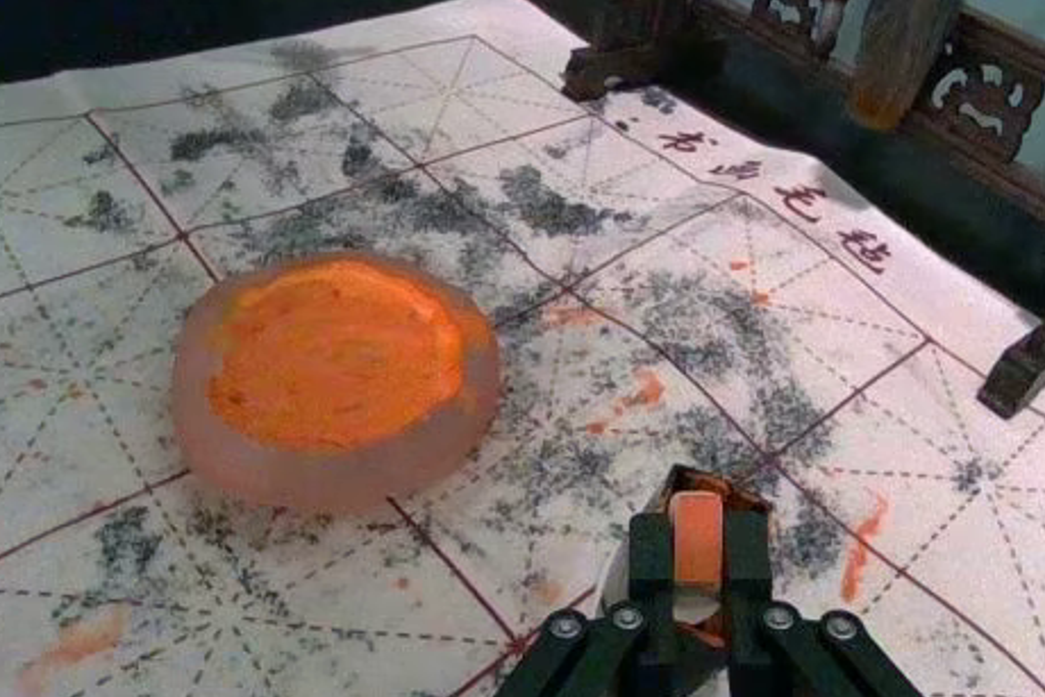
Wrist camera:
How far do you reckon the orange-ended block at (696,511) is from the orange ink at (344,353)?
about 15.4 centimetres
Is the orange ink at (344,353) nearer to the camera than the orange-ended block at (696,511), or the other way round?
the orange-ended block
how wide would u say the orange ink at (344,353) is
about 7.3 centimetres
